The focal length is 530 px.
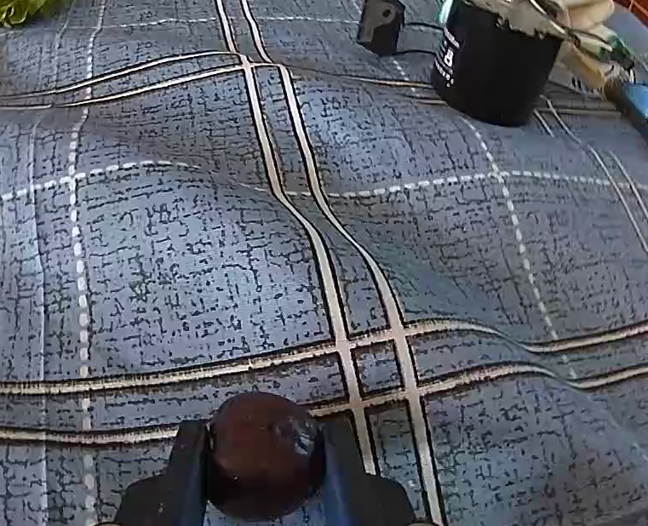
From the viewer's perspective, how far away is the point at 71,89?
0.203 metres

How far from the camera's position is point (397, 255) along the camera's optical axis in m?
0.162

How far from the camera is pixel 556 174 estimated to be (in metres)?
0.200

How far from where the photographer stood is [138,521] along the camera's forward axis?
0.255 feet

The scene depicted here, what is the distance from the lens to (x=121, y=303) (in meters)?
0.138

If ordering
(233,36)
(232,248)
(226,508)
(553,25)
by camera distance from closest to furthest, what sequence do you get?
(226,508) → (232,248) → (553,25) → (233,36)

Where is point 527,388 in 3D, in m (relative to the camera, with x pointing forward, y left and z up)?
(0.132, -0.056, -0.033)

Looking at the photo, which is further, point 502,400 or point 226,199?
point 226,199

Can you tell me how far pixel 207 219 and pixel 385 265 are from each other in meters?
0.053

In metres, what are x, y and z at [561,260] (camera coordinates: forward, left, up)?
(0.179, -0.088, 0.002)

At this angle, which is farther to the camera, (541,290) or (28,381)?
(541,290)

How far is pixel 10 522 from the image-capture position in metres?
0.096

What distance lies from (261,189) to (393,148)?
0.177 ft

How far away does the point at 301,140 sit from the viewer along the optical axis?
0.194 meters

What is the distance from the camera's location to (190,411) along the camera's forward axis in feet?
0.407

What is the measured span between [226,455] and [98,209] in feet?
0.291

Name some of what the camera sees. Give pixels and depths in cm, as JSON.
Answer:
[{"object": "blue plaid table", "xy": [140, 238], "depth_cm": 14.7}, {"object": "dark plum", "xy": [266, 465], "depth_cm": 10.2}]

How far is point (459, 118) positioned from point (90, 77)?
161 mm
